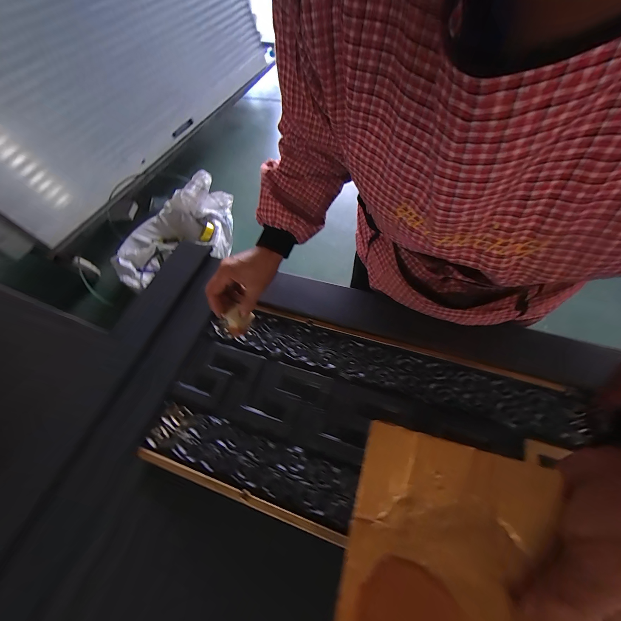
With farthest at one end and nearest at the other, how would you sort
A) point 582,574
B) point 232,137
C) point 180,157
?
point 232,137
point 180,157
point 582,574

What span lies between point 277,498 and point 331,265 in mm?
1127

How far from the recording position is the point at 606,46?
0.347ft

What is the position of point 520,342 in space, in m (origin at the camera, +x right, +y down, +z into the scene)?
(0.382, 0.058, 0.491)

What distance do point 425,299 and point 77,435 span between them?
49.2cm

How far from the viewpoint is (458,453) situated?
17.0cm

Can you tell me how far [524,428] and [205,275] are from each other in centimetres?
54.3

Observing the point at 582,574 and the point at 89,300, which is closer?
the point at 582,574

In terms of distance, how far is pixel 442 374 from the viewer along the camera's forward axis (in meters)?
0.40

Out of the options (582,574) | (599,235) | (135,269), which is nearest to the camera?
(582,574)

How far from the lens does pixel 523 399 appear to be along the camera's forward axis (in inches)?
14.56

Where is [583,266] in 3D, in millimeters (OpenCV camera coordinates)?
(193, -31, 190)

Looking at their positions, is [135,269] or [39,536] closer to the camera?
[39,536]

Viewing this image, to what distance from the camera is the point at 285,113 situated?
0.33 m

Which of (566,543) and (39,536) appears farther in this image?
(39,536)

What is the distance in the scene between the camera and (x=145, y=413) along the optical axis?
377 millimetres

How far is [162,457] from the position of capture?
1.165 feet

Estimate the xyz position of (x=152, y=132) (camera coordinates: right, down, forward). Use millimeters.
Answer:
(-899, -1012, 1533)

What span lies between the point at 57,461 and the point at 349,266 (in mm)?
1217

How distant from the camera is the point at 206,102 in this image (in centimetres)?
165.0

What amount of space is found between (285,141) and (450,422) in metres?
0.44

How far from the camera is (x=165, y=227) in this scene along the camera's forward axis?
4.844 feet

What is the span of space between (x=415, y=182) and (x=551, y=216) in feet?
0.30
